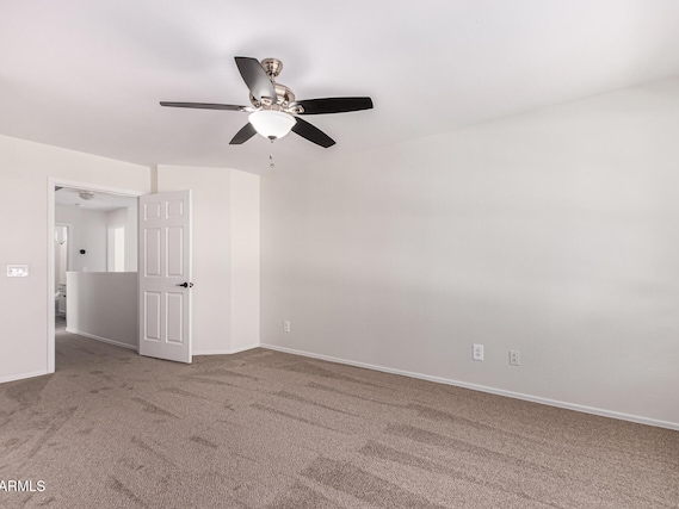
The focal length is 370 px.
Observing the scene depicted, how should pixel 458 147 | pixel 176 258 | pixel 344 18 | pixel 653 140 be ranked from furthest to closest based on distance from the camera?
pixel 176 258
pixel 458 147
pixel 653 140
pixel 344 18

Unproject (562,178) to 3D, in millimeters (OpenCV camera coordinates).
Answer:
(1742, -596, 2854)

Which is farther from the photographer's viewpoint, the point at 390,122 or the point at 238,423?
the point at 390,122

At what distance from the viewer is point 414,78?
7.96ft

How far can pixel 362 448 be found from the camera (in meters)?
2.23

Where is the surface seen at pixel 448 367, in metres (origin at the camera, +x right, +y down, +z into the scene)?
(1.01, 1.05, 3.40)

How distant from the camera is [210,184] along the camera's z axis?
4615 mm

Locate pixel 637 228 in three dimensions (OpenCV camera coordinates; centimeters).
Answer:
(210, -18, 257)

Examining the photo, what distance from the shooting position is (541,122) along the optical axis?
2.94 m

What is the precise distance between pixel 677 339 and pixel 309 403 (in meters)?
2.62

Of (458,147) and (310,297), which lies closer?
(458,147)

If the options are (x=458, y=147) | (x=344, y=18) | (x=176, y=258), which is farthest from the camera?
(x=176, y=258)

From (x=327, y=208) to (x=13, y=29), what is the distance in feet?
9.53

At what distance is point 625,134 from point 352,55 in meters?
2.05

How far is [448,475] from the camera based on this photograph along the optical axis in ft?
6.39

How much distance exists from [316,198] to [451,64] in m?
2.40

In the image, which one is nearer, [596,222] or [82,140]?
[596,222]

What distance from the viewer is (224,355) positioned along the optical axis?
443cm

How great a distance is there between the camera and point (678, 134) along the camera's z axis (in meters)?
2.45

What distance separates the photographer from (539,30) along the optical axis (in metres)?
1.93

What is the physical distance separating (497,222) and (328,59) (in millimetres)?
1929

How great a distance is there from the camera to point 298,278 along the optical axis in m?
4.55

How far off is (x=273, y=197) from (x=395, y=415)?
3158 millimetres
